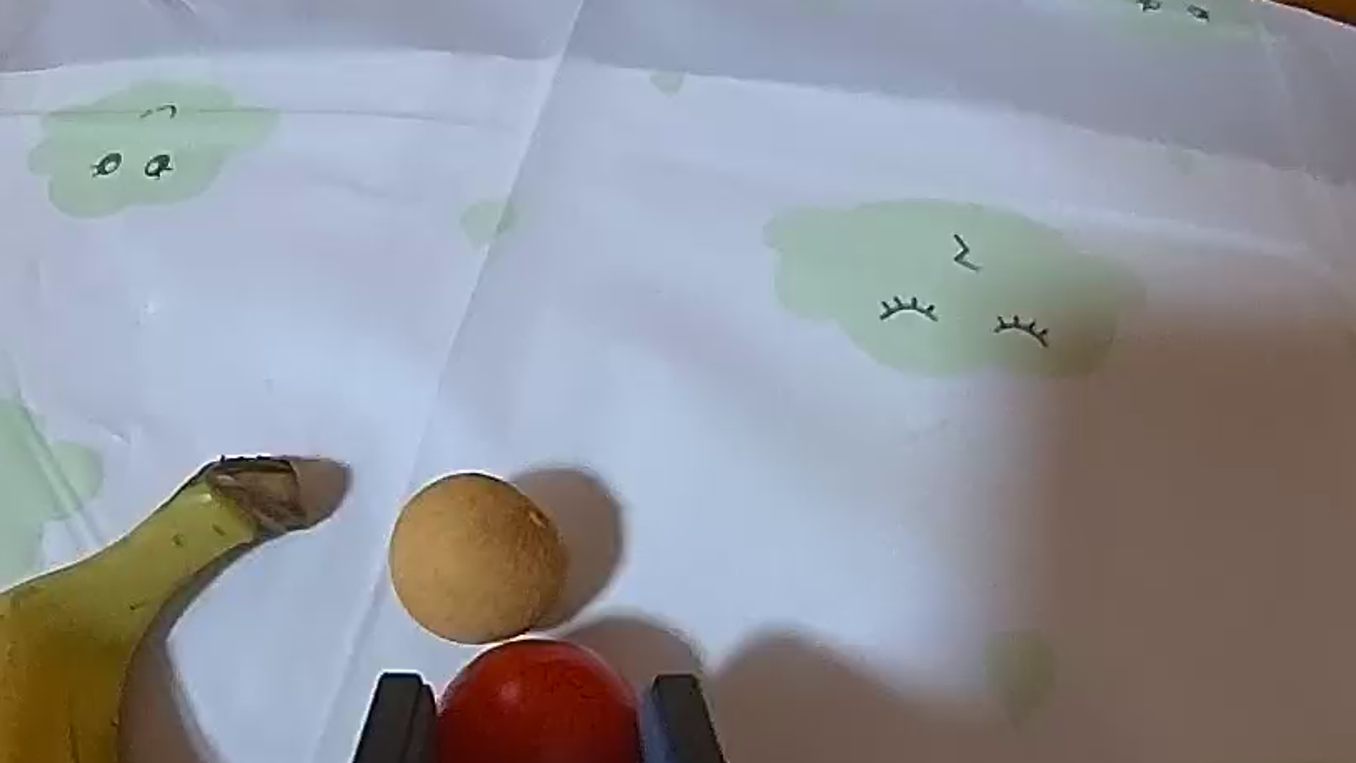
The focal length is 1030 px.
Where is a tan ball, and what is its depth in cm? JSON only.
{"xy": [477, 558], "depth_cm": 13.7}
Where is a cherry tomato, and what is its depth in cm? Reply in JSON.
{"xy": [533, 723], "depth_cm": 11.9}
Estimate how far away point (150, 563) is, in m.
0.150
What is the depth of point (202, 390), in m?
0.180
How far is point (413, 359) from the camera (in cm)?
17.8
